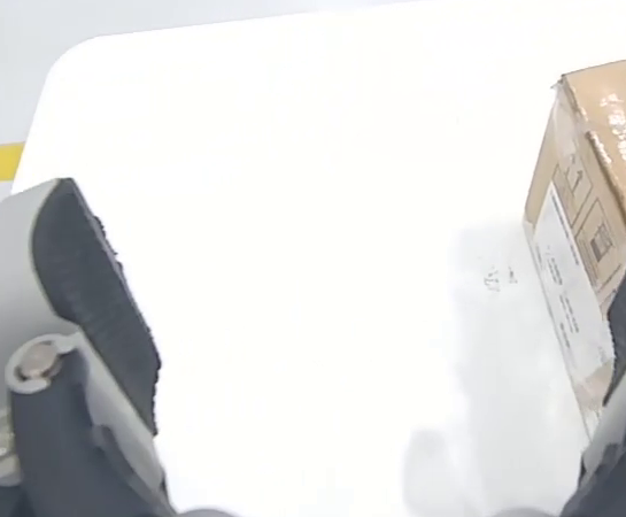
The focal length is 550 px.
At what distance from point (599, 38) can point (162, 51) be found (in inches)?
16.09

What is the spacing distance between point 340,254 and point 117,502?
351 mm

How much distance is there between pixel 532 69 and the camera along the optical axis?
442 millimetres

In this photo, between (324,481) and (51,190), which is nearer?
(51,190)

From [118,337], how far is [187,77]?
453mm

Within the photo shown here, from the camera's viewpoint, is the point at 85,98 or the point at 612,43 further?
the point at 85,98

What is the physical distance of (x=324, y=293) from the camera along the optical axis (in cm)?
41.1

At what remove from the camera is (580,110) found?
0.243 metres

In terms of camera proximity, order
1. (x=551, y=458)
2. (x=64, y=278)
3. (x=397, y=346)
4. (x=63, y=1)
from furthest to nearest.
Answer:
(x=63, y=1), (x=397, y=346), (x=551, y=458), (x=64, y=278)

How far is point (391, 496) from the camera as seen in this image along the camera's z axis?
0.355 metres

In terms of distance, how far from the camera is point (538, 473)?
341 mm

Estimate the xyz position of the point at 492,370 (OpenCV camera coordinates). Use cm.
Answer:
(12.0, 7.5, 36.8)

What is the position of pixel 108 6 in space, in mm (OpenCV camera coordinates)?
(-552, -675, 1457)

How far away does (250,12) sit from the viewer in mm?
1359

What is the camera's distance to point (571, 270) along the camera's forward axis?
0.302m

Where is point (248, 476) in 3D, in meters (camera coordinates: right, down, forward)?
(-0.041, 0.141, 0.379)

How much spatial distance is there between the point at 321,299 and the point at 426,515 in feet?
0.513

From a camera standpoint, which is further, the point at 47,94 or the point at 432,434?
the point at 47,94

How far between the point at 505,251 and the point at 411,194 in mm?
84

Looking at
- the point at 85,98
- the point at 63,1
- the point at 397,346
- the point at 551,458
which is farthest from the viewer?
the point at 63,1

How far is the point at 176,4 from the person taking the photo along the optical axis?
1.416 m

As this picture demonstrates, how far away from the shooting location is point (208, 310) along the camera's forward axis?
426 millimetres

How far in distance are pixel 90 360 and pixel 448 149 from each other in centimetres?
38.6
